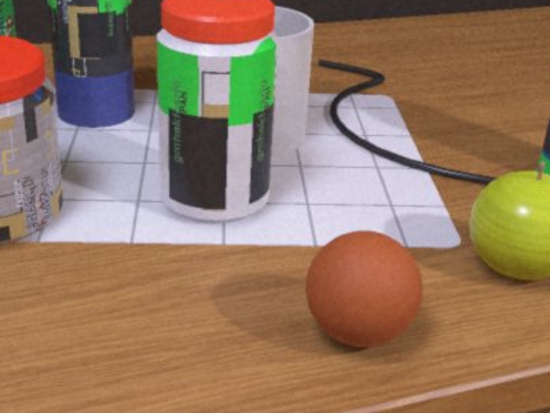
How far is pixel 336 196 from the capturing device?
0.546 metres

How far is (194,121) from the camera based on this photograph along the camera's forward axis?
18.47 inches

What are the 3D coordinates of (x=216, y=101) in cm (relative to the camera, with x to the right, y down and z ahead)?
(-3.3, -5.9, 46.1)

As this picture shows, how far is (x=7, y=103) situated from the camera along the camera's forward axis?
437 mm

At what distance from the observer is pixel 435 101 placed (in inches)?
27.75

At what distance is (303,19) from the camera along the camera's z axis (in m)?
0.599

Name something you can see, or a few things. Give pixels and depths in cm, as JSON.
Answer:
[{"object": "ball", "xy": [363, 288], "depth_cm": 37.8}]

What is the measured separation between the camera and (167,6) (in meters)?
0.458

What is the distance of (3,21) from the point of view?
549 mm

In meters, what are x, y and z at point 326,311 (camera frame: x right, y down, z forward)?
(0.024, 0.049, 0.388)

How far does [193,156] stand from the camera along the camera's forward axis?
1.574 feet
